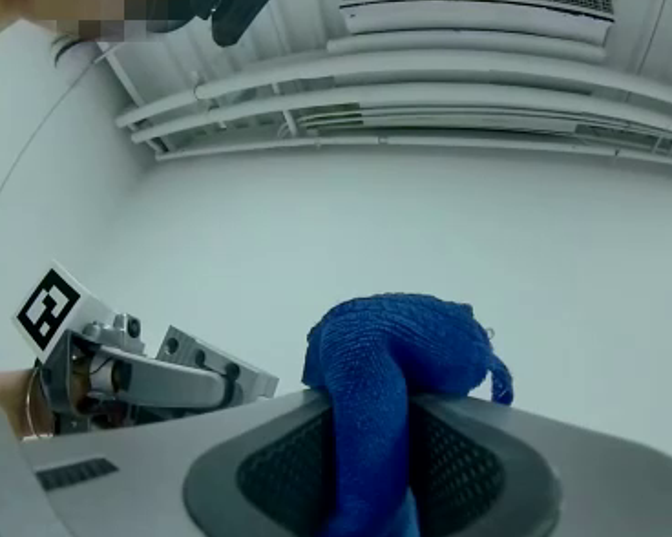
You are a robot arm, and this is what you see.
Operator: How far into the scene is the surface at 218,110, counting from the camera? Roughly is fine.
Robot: 157 cm
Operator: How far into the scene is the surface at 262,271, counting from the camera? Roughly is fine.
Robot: 132 cm
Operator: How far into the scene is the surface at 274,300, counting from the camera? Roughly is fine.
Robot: 122 cm
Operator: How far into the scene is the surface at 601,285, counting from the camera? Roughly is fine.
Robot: 83 cm
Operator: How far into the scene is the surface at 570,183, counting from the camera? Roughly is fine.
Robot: 109 cm
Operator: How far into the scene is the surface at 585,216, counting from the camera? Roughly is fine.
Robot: 98 cm
